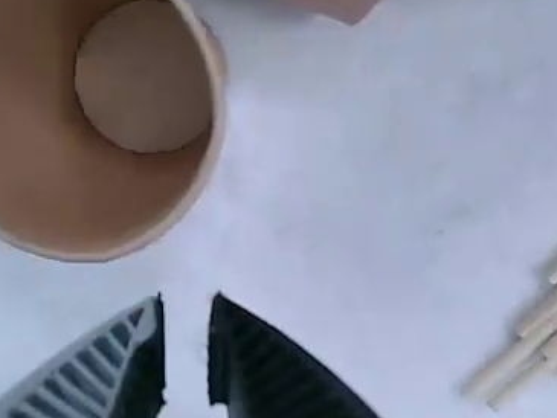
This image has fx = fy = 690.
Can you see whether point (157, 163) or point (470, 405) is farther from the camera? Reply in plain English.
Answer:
The farther one is point (470, 405).
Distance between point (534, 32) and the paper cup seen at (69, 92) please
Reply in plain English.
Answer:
Close to 14.7cm.
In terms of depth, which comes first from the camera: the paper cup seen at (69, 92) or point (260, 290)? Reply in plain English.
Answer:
The closer one is the paper cup seen at (69, 92).
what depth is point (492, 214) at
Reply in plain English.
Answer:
It's 24.3cm away.
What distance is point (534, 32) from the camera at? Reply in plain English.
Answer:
About 22.5cm from the camera.
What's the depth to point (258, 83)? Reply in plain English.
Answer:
Its depth is about 22.5cm.
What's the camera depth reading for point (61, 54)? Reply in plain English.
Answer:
Maybe 20.7cm.
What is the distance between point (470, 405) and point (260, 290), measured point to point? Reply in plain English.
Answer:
About 8.7cm apart.
